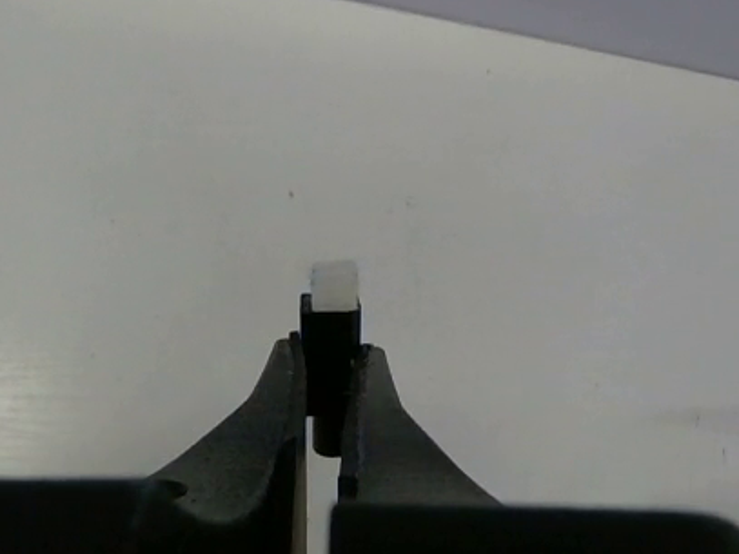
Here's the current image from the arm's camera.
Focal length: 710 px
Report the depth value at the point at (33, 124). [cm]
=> About 39.3 centimetres.
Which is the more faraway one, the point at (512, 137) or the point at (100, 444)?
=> It would be the point at (512, 137).
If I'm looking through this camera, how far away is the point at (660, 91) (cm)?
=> 59.9 centimetres, roughly.
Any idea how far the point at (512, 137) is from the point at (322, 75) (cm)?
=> Estimated: 15.0 centimetres.
